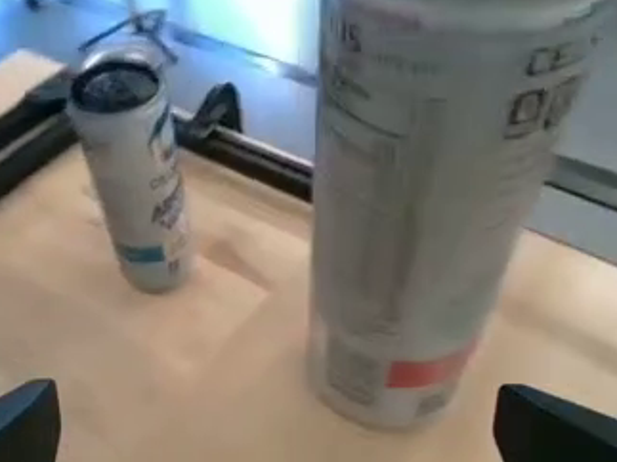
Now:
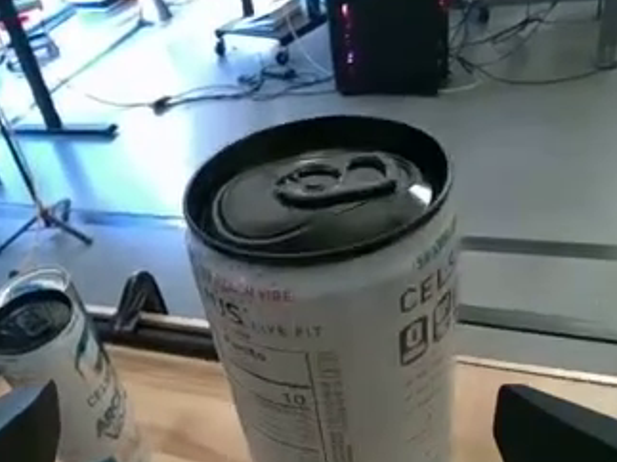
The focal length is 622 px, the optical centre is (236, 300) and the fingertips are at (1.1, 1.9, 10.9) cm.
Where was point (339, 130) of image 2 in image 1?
out of view
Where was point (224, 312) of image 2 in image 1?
[345, 36]
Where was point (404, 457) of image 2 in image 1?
[469, 245]
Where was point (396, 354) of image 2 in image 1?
[502, 122]
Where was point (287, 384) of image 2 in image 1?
[382, 131]
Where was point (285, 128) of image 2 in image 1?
out of view
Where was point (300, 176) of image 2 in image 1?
out of view
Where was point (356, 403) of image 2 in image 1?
[443, 169]
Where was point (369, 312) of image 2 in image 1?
[493, 63]
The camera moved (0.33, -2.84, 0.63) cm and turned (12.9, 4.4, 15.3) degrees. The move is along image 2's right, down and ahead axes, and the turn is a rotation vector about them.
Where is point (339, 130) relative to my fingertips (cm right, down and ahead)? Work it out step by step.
In image 1: out of view, so can't triangulate
Depth by eye ≈ 14.2 cm
Right of the camera = (x − centre x) × depth / focal length = (339 − 236) × 14.2 / 622 = 2.4 cm
Down from the camera = (y − centre y) × depth / focal length = (130 − 300) × 14.2 / 622 = -3.9 cm
From the fingertips = (right, down, depth) − fingertips = (2.4, -3.9, 14.2) − (1.1, 1.9, 10.9) = (1.3, -5.8, 3.3) cm
Would closing now pinch that exact spot? no
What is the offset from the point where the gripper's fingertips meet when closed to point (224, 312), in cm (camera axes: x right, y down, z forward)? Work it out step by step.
In image 1: (345, 36)
Lens distortion: small
With the camera's turn undone = (345, 36) rotated by (-12.9, -4.4, -15.3) degrees = (241, 178)
Disparity in y = 178 − 312 = -134 px
Pixels from centre = 178 − 300 = -122 px
Depth = (focal length × move down − pixels from centre × move ahead) / disparity = (622 × (-2.84) − (-122) × 0.63) / (-134) = (-1766.48 − (-76.86)) / (-134) = -1689.62 / (-134) = 12.6 cm
Right of the camera = (x − centre x) × depth / focal length = (224 − 236) × 12.6 / 622 = -0.2 cm
Down from the camera = (y − centre y) × depth / focal length = (312 − 300) × 12.6 / 622 = 0.2 cm
From the fingertips = (right, down, depth) − fingertips = (-0.2, 0.2, 12.6) − (1.1, 1.9, 10.9) = (-1.3, -1.7, 1.7) cm
Would closing now pinch that exact spot? no
